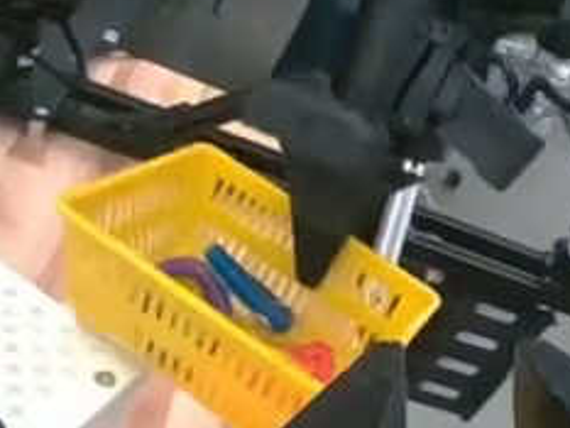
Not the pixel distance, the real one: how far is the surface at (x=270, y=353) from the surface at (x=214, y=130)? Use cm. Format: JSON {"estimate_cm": 48.0}
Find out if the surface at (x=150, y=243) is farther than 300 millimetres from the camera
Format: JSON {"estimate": true}
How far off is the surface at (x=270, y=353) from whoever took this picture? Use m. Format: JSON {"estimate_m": 0.324}
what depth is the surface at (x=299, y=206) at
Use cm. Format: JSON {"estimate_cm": 40.0}
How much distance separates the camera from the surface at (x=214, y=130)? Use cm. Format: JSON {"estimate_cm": 78.0}
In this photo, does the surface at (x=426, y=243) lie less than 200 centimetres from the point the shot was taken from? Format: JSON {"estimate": true}
